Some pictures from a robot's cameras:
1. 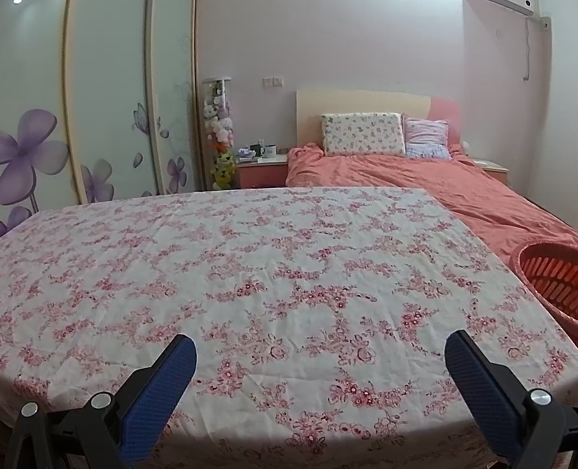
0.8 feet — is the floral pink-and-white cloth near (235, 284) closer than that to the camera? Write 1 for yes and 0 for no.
0
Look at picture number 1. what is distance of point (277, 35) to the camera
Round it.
~7 feet
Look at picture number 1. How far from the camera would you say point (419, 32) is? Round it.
~7 feet
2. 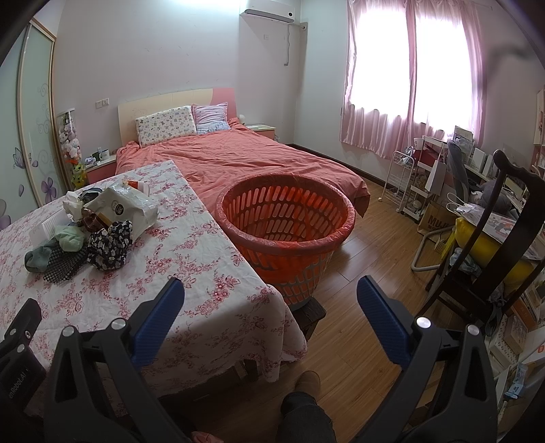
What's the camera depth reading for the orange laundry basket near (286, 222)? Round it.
~2 feet
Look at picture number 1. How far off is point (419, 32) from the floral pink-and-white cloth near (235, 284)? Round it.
~9 feet
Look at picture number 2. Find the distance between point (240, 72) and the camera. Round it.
~8 feet
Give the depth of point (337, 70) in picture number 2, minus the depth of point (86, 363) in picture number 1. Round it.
6 feet
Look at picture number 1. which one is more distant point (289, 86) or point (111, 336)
point (289, 86)
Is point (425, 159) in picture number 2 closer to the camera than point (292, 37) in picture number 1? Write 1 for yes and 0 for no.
1
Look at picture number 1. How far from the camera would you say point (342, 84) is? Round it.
~8 feet
